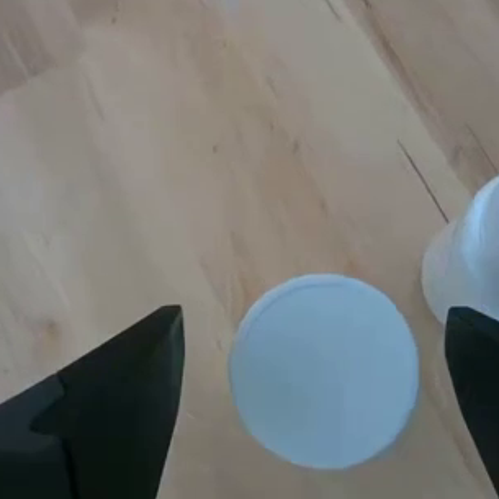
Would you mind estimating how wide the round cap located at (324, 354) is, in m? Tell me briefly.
Approximately 0.036 metres.
